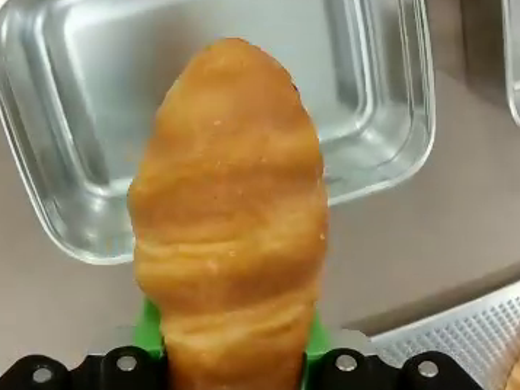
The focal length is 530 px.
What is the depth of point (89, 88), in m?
0.255
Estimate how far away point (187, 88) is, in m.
0.107
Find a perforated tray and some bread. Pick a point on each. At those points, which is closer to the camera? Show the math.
Perforated tray: pixel (485, 331), depth: about 36.5 cm
Bread: pixel (227, 192), depth: about 10.4 cm
Compare the depths: 10.4 < 36.5
Closer to the camera: bread
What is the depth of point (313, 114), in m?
0.279
